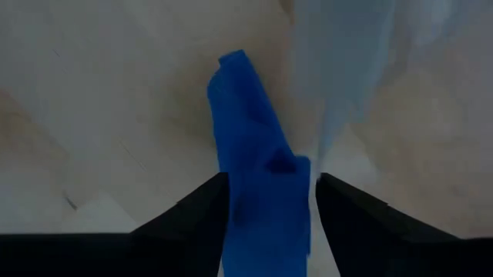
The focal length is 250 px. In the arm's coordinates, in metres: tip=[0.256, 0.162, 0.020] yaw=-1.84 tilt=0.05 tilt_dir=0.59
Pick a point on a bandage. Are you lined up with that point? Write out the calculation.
Bandage: pixel (258, 191)
Spot straight below the gripper: (273, 176)
Gap right in the image ≈ -0.007 m
Gap up in the image ≈ -0.008 m
Image right, in the arm's axes = (cos(yaw), sin(yaw)) = (cos(-1.84), sin(-1.84)) = (-0.266, -0.964)
Image up, in the arm's axes = (-sin(yaw), cos(yaw)) = (0.964, -0.266)
Move = gap right × image right + gap up × image up = -0.007 × (-0.266, -0.964) + (-0.008) × (0.964, -0.266) = (-0.006, 0.009) m
New position = tip + move = (0.256, 0.162) + (-0.006, 0.009) = (0.250, 0.171) m
Length of the move = √((-0.006)² + 0.009²) = 0.011 m
Lined up (within 0.02 m)? 0.011 < 0.02, so yes
